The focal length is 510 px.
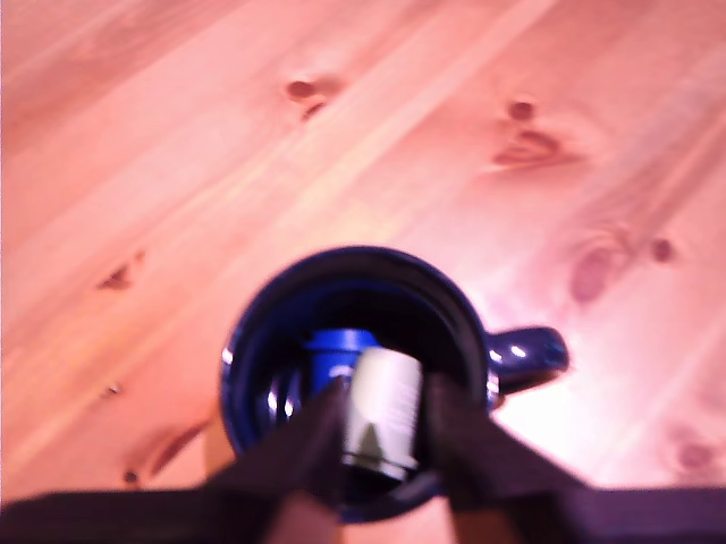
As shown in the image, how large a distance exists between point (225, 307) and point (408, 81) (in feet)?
0.568

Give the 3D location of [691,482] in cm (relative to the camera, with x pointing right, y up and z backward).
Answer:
(14.9, -9.5, -23.3)

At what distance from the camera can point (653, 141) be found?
29.8 cm

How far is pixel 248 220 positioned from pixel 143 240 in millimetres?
55

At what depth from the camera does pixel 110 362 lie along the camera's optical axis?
0.816 ft

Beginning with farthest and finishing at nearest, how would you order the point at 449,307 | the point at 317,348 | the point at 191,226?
the point at 191,226 > the point at 317,348 > the point at 449,307

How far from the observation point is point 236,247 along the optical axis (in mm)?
271

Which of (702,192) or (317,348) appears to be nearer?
(317,348)

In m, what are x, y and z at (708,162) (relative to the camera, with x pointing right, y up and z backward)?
(0.197, 0.062, -0.294)

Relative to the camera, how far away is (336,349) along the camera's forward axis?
0.677 feet

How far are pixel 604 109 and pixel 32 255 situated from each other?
1.073 feet

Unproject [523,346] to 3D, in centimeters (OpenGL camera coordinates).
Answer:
(5.2, -2.4, -16.8)

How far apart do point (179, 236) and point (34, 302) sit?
0.251ft

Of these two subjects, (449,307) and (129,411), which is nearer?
(449,307)

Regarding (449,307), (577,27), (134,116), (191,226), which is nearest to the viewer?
(449,307)

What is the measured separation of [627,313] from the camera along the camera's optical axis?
10.29 inches

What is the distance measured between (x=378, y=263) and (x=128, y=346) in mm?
148

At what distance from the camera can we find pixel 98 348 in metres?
0.251

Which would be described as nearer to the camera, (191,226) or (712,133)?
(191,226)

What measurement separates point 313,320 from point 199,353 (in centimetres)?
8.3

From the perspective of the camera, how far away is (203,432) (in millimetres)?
238

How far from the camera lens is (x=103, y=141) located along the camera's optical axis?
29.3 centimetres

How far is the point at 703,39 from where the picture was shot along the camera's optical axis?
0.327 m
